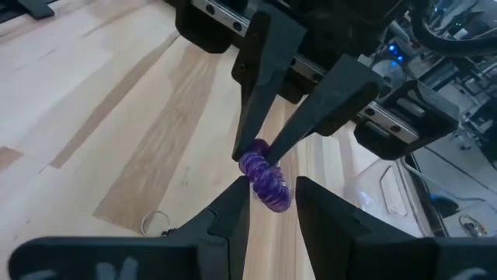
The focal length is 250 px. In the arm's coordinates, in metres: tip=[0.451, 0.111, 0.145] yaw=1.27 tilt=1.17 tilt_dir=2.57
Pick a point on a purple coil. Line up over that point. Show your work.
Purple coil: at (273, 191)
Going straight down, the gripper lands at: (273, 184)
Error right in the image: about -0.005 m
Error up in the image: about -0.008 m
Image right, in the arm's axes = (cos(yaw), sin(yaw)) = (cos(1.27), sin(1.27)) = (0.296, 0.955)
Image up, in the arm's axes = (-sin(yaw), cos(yaw)) = (-0.955, 0.296)
Move = error right * image right + error up * image up = -0.005 * (0.296, 0.955) + (-0.008) * (-0.955, 0.296) = (0.006, -0.007) m
Target = tip + move = (0.451, 0.111) + (0.006, -0.007) = (0.457, 0.104) m
Distance to move = sqrt(0.006^2 + (-0.007)^2) = 0.009 m
Lined up already (within 0.02 m)? 0.009 < 0.02, so yes
